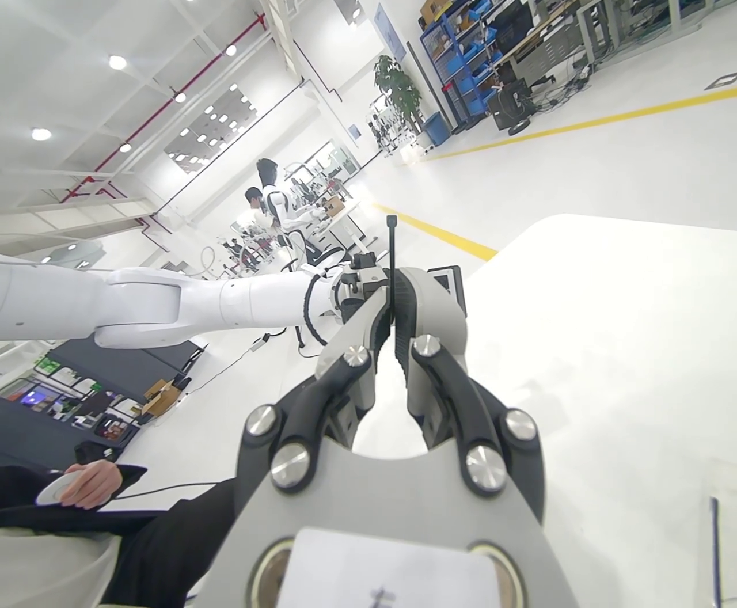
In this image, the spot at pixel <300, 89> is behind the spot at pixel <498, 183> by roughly 2.9 meters.
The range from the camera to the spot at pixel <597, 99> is 2.4 meters.
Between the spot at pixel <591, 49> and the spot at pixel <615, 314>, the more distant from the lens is the spot at pixel <591, 49>.
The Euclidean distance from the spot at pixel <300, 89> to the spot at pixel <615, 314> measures 6.8 meters.
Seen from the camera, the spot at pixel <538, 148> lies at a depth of 2.4 meters.
